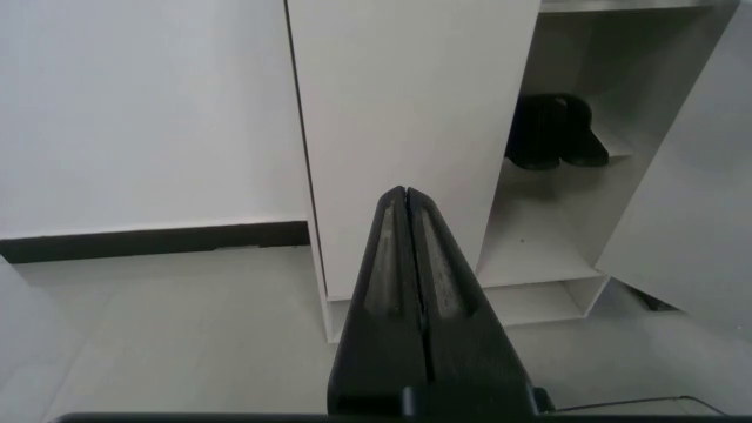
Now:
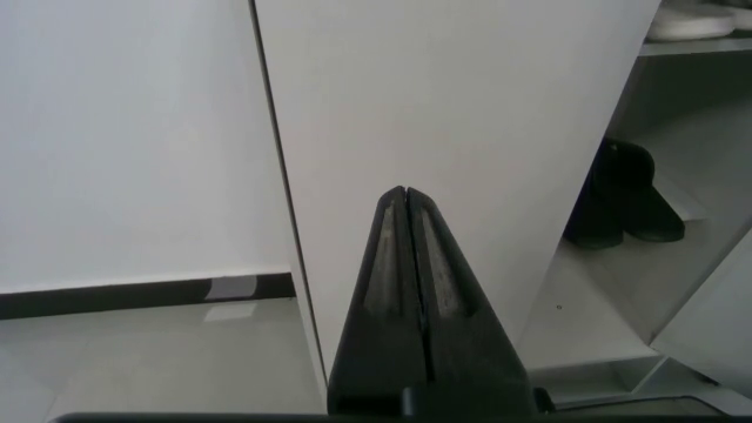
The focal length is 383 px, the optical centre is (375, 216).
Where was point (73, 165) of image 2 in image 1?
[114, 118]
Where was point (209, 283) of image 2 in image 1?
[226, 230]
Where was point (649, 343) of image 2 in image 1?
[593, 265]
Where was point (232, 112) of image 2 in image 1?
[247, 72]
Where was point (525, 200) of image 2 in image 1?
[473, 122]
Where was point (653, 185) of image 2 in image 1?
[591, 128]
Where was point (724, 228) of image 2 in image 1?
[642, 159]
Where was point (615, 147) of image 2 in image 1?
[563, 101]
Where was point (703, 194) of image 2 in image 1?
[629, 134]
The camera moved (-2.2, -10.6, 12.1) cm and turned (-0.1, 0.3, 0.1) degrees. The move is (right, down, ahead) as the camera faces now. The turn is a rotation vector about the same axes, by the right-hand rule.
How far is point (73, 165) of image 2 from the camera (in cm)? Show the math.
Match in image 1: (114, 118)
Lens distortion: small
With the camera's turn undone = (114, 118) rotated by (0.1, -0.3, -0.1) degrees = (111, 117)
Disparity in y = 117 - 165 = -48 px
Pixels from centre = 117 - 216 = -99 px
Depth = (focal length × move down - pixels from centre × move ahead) / disparity = (383 × (-10.6) - (-99) × 12.1) / (-48) = (-4059.8 - (-1197.9)) / (-48) = -2861.9 / (-48) = 59.6 cm
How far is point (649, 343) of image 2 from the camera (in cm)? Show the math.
Match in image 1: (593, 265)
Lens distortion: small
With the camera's turn undone = (593, 265) rotated by (0.1, -0.3, -0.1) degrees = (590, 264)
Disparity in y = 264 - 343 = -79 px
Pixels from centre = 264 - 216 = 48 px
Depth = (focal length × move down - pixels from centre × move ahead) / disparity = (383 × (-10.6) - 48 × 12.1) / (-79) = (-4059.8 - 580.8) / (-79) = -4640.6 / (-79) = 58.7 cm
